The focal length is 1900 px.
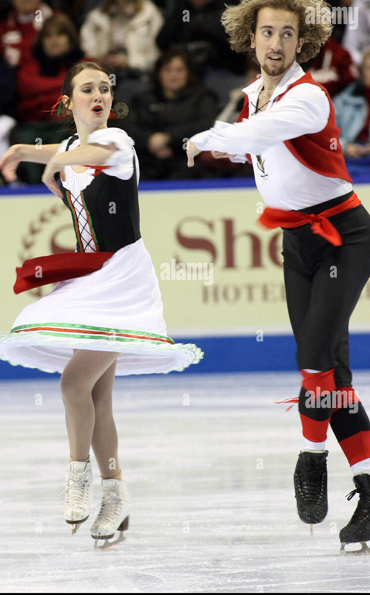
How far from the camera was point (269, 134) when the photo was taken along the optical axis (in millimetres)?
4960

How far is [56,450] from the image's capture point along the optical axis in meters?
8.18

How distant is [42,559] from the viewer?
17.1 ft

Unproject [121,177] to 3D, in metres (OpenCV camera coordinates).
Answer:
(-0.19, -0.35, 5.60)

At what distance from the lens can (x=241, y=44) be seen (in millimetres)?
5815

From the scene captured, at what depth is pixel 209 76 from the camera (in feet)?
46.2

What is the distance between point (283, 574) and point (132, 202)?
1.42 m

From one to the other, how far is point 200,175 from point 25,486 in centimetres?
625

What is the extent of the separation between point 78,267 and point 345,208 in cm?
81

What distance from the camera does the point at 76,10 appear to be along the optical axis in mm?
15686

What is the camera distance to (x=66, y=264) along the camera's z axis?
5625mm

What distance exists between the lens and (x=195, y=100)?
13069 mm

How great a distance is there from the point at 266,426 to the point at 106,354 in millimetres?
3492

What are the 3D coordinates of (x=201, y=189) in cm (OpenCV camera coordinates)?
(11, -72, 1256)

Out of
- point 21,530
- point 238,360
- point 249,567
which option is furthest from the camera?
point 238,360

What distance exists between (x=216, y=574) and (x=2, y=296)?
7.90m

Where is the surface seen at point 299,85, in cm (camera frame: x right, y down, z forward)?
(31, -58, 516)

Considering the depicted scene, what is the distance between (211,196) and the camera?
12.5m

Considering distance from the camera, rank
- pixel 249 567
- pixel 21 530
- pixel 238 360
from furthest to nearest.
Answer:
pixel 238 360
pixel 21 530
pixel 249 567

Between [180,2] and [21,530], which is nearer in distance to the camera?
[21,530]

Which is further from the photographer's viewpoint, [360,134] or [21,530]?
[360,134]

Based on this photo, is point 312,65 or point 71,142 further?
point 312,65

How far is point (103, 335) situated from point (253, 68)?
332 inches
